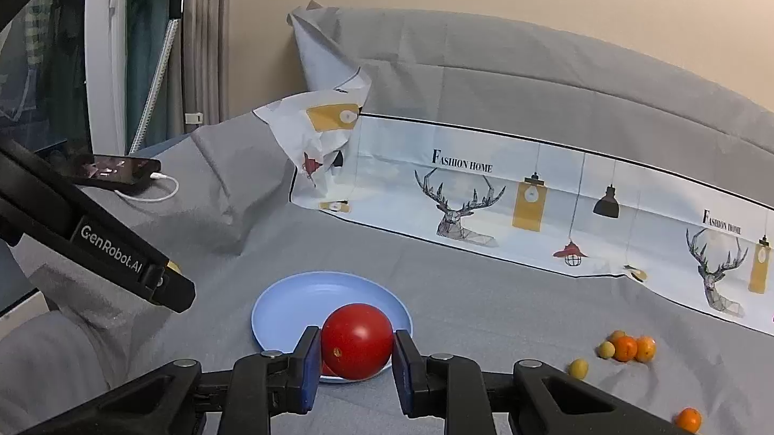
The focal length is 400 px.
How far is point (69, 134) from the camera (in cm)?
182.3
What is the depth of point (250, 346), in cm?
44.6
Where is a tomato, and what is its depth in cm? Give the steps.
Position in the image: (356, 340)
Endpoints: (357, 303), (357, 380)
Apparent size = 380 - 303 = 77 px
Actual size: about 2.7 cm
Distance from the camera = focal length * actual size / apparent size = 400 * 2.7 / 77 = 14.0 cm
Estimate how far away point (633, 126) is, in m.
0.627
